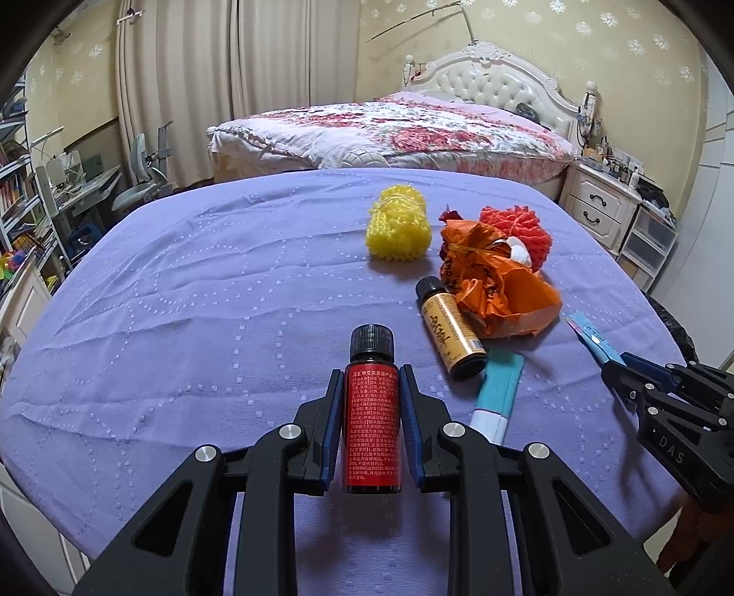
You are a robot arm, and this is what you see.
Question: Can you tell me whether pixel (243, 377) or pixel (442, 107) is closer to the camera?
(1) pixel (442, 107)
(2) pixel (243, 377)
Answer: 2

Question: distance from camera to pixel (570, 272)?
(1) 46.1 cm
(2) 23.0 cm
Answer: 2

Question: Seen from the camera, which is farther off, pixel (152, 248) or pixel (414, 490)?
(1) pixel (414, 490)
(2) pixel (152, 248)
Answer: 2

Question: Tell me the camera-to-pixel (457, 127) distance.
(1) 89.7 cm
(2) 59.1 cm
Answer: 1

